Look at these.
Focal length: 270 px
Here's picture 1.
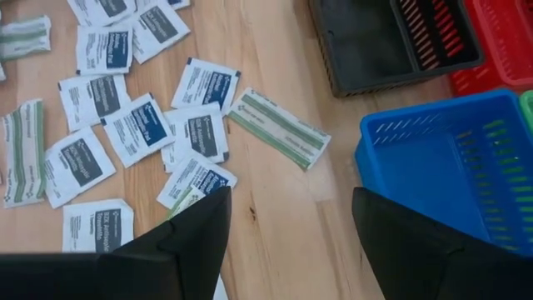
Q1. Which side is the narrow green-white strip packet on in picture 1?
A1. left

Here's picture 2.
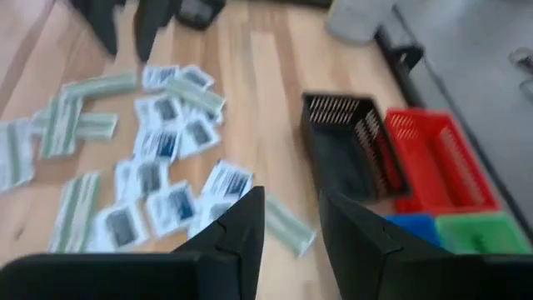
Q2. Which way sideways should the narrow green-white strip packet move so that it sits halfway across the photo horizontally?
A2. right

